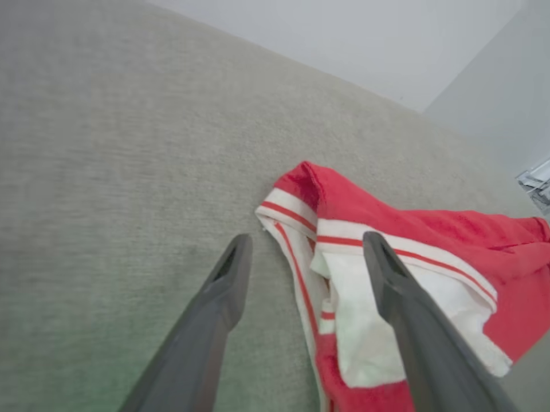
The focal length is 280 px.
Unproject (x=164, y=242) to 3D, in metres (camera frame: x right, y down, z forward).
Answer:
(-0.057, 0.019, 0.155)

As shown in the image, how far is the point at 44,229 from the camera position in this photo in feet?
0.46

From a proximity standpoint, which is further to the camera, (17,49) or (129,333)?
(17,49)

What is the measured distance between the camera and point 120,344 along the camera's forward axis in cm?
12.5

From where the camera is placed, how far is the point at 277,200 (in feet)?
0.62

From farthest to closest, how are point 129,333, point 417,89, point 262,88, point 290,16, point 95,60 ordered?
point 417,89
point 290,16
point 262,88
point 95,60
point 129,333

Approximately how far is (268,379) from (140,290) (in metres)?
0.07

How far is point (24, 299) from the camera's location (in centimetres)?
12.2

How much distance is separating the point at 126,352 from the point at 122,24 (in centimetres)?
27.9

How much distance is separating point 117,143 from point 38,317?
0.10 meters

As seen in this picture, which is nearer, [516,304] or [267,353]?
[267,353]

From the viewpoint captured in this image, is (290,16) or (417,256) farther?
(290,16)

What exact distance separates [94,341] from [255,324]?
69mm

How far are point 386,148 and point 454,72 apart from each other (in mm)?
475

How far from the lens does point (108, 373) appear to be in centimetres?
11.9

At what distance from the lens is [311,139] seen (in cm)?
26.0

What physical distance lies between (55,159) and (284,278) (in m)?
0.14

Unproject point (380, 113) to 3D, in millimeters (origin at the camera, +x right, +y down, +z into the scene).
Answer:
(142, -127, 365)

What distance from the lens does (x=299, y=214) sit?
187 millimetres

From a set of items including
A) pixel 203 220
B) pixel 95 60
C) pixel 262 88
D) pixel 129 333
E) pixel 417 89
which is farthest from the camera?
pixel 417 89

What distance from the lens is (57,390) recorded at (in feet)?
0.36

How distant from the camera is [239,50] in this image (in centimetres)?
31.8

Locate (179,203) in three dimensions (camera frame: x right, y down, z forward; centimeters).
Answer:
(-5.5, -0.2, 17.1)
